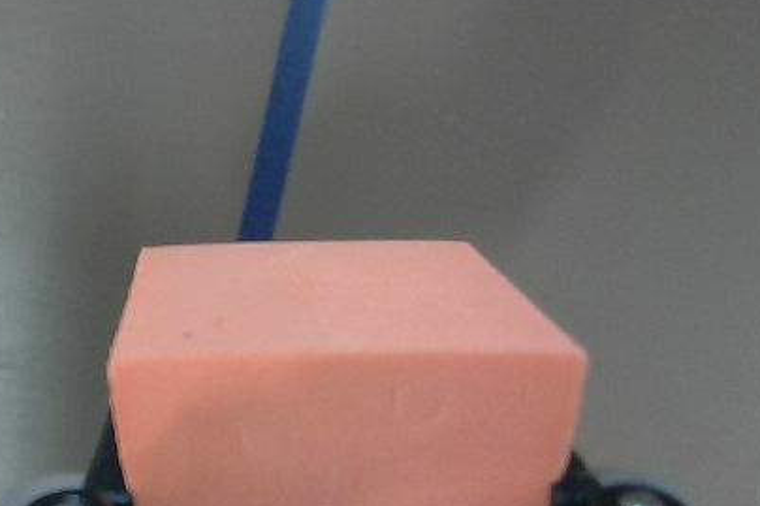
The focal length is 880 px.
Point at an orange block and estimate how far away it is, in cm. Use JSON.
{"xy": [345, 416], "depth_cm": 11.8}
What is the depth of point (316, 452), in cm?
12.0
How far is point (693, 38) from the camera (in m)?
0.23
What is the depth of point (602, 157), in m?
0.24
